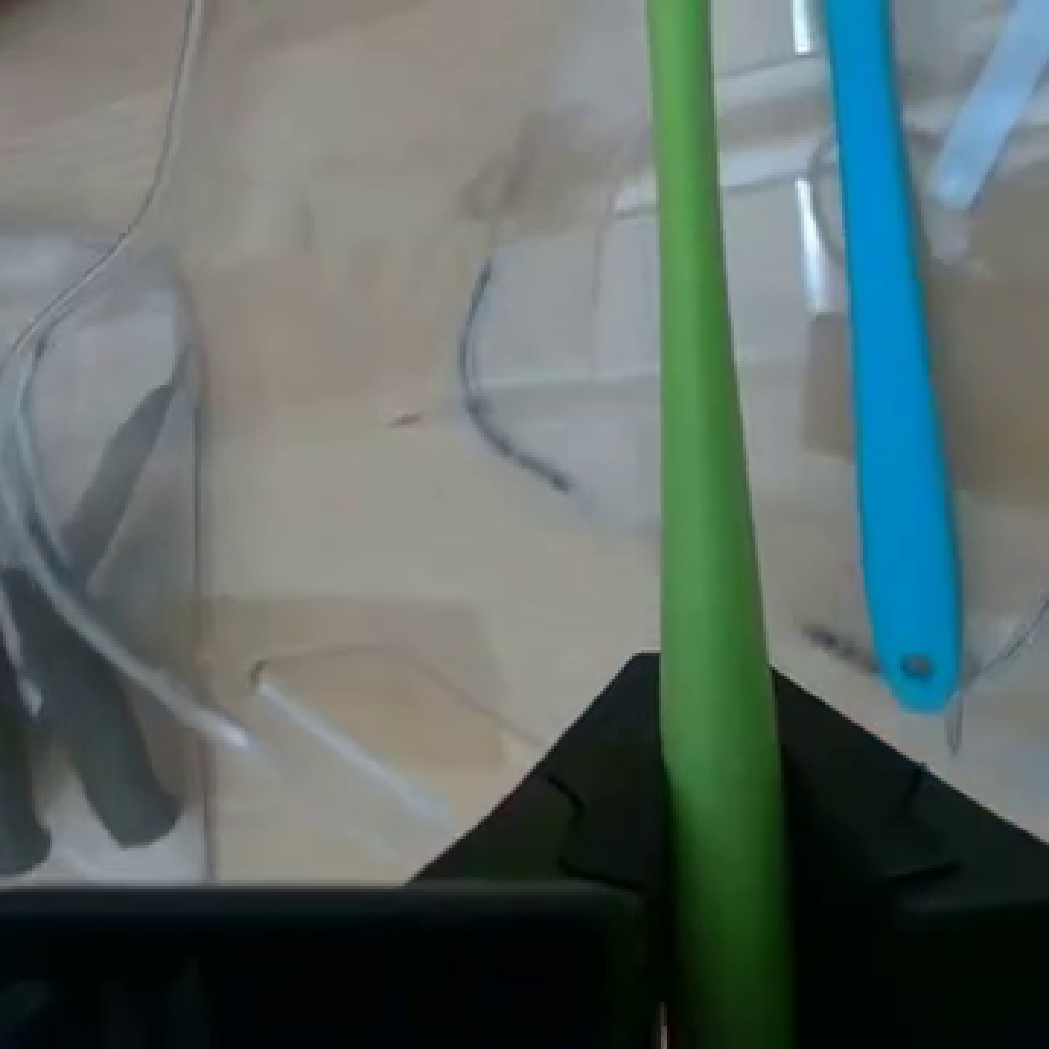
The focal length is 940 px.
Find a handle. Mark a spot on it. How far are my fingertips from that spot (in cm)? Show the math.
Where the fingertips would meet: at (688, 688), depth ≈ 10.9 cm
Handle: at (74, 683), depth ≈ 30.4 cm
Forward = object depth - fingertip depth = 30.4 - 10.9 = 19.5 cm
Right of the fingertips ≈ -18.1 cm
Down from the fingertips ≈ 3.2 cm
Distance = √(forward² + right² + down²) = √(19.5² + (-18.1)² + 3.2²) = 26.8 cm
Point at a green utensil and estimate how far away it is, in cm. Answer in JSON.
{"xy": [727, 858], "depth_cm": 7.2}
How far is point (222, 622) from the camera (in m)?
0.29
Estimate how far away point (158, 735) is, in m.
0.31
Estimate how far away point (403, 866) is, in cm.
28.6
